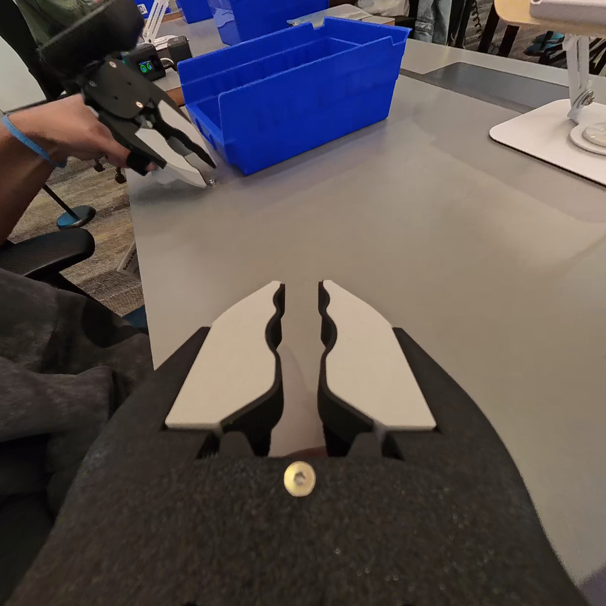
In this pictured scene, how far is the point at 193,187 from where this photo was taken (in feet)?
1.247

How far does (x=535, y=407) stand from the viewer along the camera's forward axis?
166 mm

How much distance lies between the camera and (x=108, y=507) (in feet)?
0.159

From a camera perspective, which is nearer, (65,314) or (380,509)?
(380,509)

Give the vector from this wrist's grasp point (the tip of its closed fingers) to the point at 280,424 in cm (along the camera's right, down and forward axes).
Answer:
(-1.6, 9.6, 3.7)

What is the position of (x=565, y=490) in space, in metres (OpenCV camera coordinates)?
(0.147, 0.104, 0.142)

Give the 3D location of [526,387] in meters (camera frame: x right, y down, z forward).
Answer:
(0.153, 0.058, 0.174)

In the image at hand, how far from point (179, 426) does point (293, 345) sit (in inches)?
6.07

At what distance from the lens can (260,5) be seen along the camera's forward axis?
664 millimetres

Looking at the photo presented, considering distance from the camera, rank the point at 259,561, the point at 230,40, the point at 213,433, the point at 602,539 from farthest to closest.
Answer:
the point at 230,40
the point at 602,539
the point at 213,433
the point at 259,561

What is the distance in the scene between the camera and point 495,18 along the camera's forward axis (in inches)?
80.01

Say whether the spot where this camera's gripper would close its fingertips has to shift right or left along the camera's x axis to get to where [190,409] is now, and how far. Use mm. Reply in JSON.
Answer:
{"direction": "left", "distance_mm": 29}

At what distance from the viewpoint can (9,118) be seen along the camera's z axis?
294 millimetres

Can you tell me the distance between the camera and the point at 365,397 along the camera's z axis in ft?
0.227

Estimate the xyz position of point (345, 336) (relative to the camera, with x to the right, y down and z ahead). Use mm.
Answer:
(15, 12, 90)

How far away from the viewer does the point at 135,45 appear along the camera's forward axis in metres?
0.236

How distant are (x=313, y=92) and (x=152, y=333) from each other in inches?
14.09

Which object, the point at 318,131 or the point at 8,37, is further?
the point at 8,37

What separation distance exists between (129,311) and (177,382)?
1.384 m

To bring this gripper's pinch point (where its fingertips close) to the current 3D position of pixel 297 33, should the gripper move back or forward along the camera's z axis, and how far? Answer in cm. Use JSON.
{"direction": "forward", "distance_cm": 30.0}

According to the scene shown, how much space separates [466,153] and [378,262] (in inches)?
9.08

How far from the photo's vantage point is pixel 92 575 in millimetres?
38

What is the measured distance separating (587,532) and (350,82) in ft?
1.586

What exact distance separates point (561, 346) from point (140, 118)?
47.9 centimetres

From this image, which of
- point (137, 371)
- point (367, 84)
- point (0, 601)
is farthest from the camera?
point (367, 84)

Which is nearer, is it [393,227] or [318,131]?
[393,227]

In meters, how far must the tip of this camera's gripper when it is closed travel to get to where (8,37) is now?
2.478
